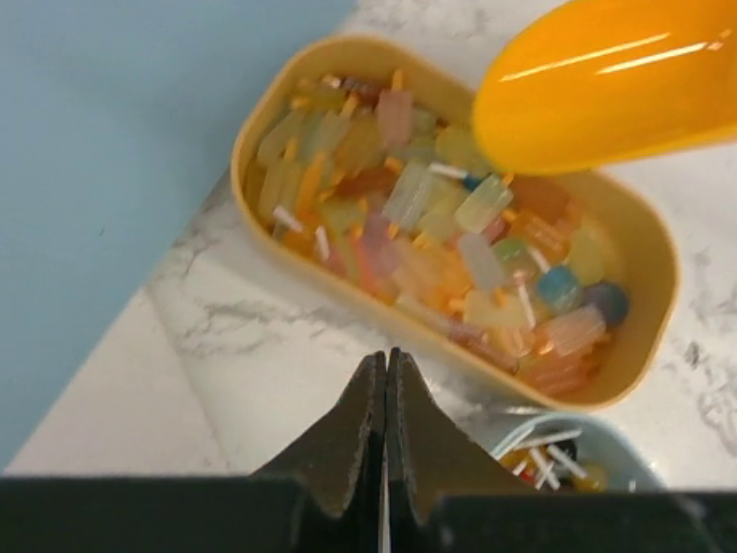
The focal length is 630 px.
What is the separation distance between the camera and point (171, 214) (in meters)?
0.269

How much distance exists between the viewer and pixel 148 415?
0.245 m

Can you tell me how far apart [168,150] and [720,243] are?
0.275 m

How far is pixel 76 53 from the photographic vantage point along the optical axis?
27.6 centimetres

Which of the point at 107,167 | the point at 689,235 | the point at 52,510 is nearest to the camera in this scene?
the point at 52,510

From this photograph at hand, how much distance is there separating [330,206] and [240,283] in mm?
51

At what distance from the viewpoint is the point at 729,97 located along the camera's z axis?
184mm

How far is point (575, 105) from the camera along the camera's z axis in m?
0.208

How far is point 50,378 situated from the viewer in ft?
0.810

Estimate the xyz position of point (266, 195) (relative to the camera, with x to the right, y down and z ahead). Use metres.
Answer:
(-0.042, -0.033, 0.261)

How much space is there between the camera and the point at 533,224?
28.4cm

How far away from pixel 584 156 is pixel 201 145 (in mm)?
161

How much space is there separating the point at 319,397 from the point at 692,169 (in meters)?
0.228

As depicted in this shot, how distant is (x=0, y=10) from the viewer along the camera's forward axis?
27.5cm

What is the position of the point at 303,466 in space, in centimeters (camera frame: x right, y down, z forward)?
(-0.8, 2.5, 8.2)

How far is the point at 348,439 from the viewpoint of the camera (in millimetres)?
93

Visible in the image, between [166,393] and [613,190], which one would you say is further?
[613,190]

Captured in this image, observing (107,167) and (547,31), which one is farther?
(107,167)

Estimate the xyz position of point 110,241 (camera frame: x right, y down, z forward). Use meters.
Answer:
(-0.105, -0.014, 0.262)

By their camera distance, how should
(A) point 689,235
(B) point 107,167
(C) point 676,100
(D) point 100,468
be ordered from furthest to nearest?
(A) point 689,235 > (B) point 107,167 > (D) point 100,468 > (C) point 676,100

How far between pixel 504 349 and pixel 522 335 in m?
0.011

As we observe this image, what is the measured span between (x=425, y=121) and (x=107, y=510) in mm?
265
